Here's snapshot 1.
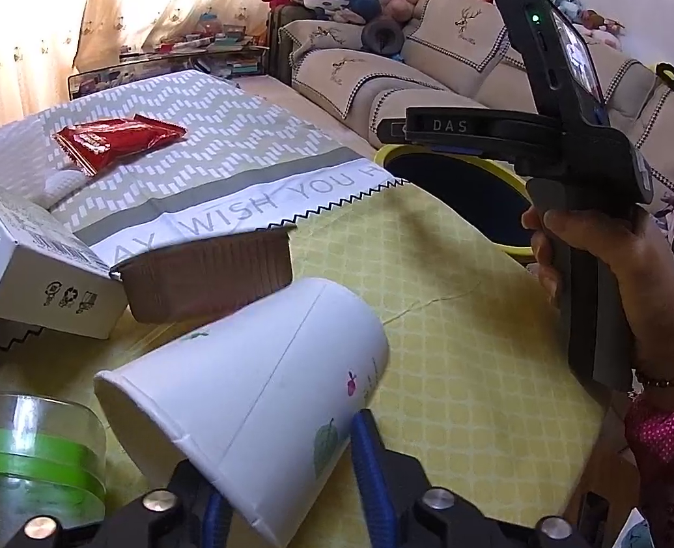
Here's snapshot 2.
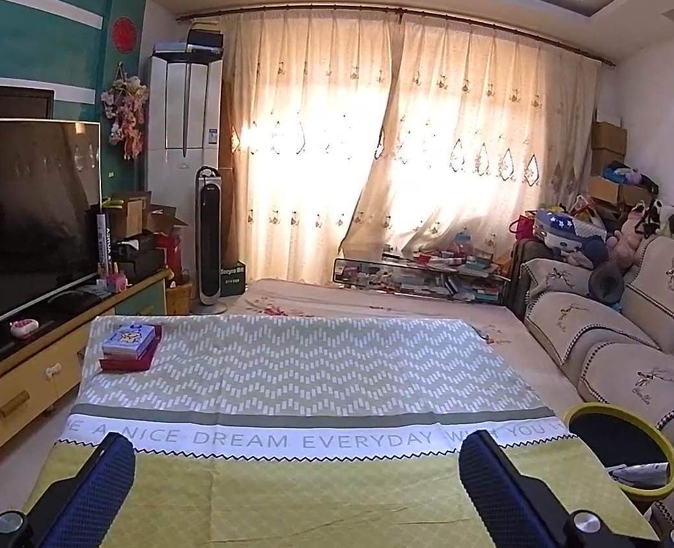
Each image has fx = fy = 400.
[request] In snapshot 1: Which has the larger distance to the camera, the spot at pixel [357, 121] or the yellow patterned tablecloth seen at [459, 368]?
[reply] the spot at pixel [357, 121]
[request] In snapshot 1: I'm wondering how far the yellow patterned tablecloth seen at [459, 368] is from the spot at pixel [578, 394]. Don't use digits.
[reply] eight centimetres
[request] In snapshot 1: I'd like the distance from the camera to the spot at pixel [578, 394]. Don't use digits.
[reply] twenty centimetres
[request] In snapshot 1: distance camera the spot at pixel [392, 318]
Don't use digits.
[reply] twenty-one centimetres
